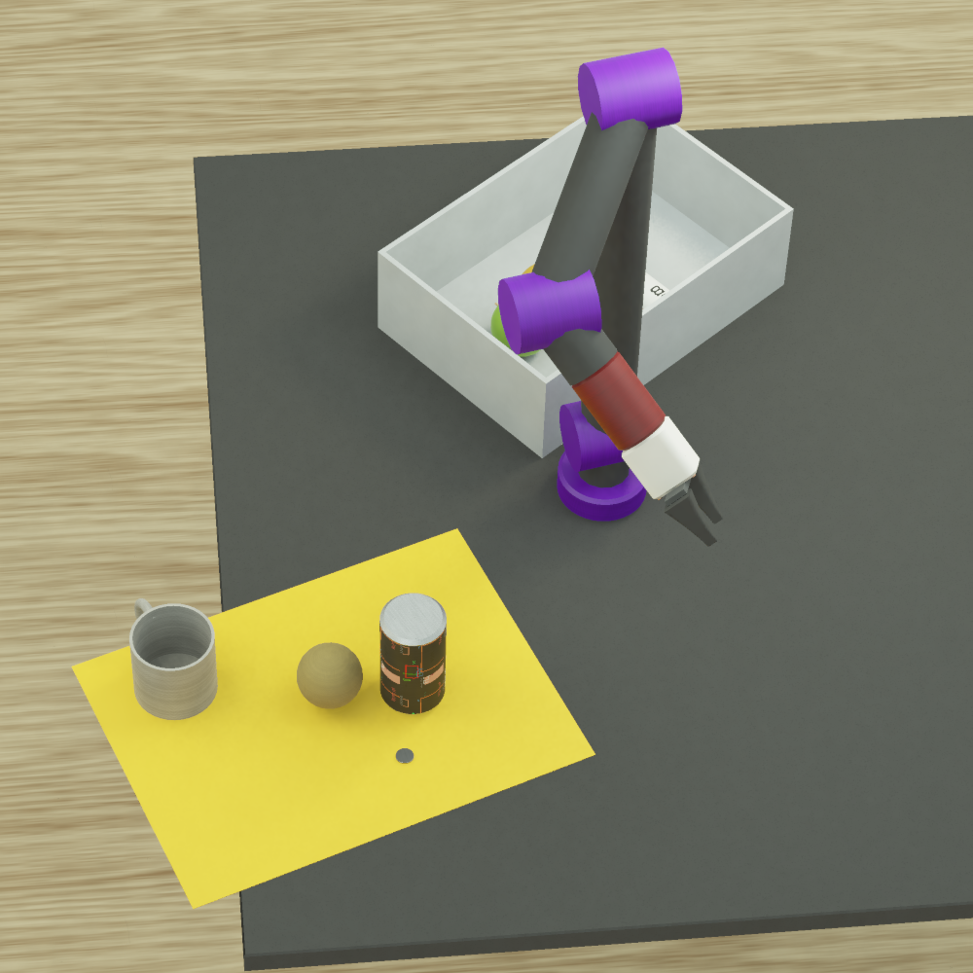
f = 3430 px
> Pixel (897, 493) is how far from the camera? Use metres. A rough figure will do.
3.7 metres
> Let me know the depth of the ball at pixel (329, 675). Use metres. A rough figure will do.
3.4 metres
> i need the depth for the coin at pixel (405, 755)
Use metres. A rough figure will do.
3.4 metres
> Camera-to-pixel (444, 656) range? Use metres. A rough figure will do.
3.4 metres
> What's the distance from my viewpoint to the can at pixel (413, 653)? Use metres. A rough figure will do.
3.4 metres
